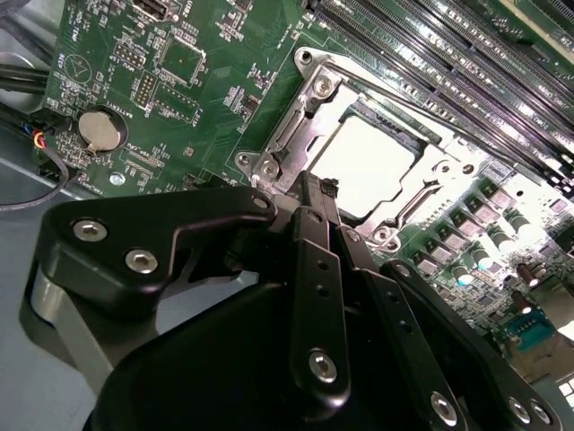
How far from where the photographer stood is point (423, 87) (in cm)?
14.9

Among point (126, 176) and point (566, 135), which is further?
point (126, 176)

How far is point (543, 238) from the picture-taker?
191mm

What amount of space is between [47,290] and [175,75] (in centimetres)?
11.6

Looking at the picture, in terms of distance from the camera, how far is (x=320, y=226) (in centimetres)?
11.8

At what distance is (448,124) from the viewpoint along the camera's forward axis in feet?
0.53

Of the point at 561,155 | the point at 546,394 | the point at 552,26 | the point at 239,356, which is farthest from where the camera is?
the point at 546,394

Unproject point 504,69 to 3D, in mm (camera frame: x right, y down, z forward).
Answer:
(90, -60, 145)

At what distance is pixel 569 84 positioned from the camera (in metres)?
0.15

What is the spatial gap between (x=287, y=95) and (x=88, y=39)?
0.294ft

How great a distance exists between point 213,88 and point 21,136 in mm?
119

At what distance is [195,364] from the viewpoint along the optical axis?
0.06m

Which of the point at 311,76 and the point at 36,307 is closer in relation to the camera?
the point at 36,307

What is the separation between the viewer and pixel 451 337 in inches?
3.79

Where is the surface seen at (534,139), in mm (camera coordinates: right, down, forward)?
(112, -33, 158)

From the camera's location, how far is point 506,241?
183 mm

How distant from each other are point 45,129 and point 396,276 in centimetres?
16.2

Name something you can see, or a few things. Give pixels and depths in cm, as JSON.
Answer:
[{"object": "green motherboard", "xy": [189, 108], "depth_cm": 16.5}, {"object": "silvery-grey square cpu", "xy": [363, 162], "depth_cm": 16.5}]
